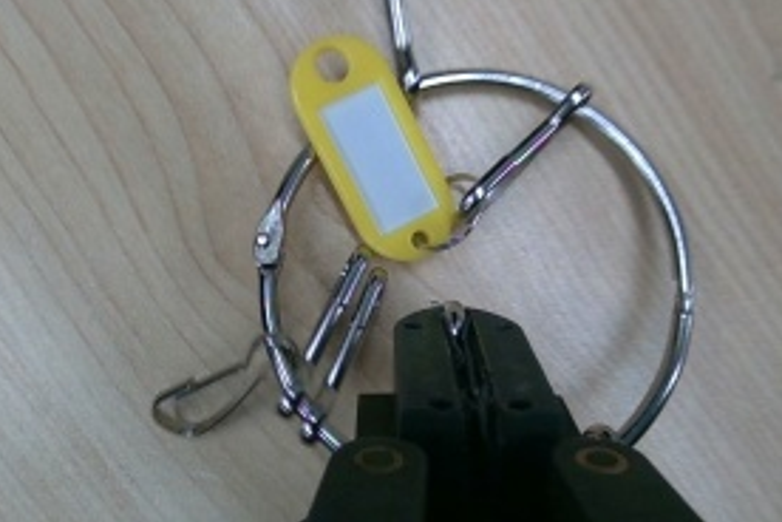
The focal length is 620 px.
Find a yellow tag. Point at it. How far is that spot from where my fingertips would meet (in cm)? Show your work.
Where the fingertips would meet: pixel (447, 356), depth: about 11.2 cm
Yellow tag: pixel (347, 97), depth: about 12.7 cm
Forward = object depth - fingertip depth = 12.7 - 11.2 = 1.5 cm
Right of the fingertips: about -1.9 cm
Down from the fingertips: about -5.2 cm
Straight-line distance = sqrt(forward^2 + right^2 + down^2) = sqrt(1.5^2 + (-1.9)^2 + (-5.2)^2) = 5.7 cm
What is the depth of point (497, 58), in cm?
13.3
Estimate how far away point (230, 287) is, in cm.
13.4
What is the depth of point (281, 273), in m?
0.134
